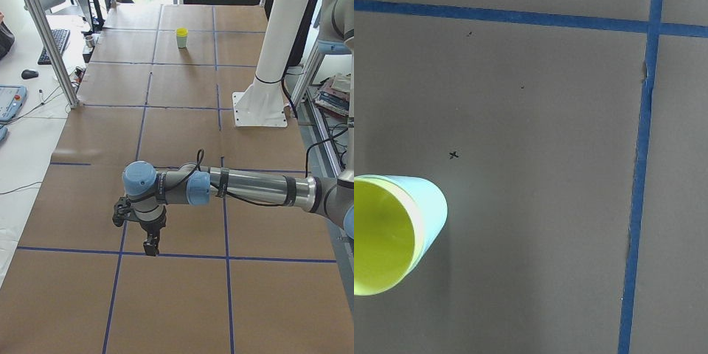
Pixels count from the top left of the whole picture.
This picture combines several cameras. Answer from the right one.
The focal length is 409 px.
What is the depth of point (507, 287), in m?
0.366
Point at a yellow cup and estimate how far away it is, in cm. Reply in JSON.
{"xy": [361, 235], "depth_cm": 32.0}
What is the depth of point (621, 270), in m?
0.365
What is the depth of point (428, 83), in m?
0.356
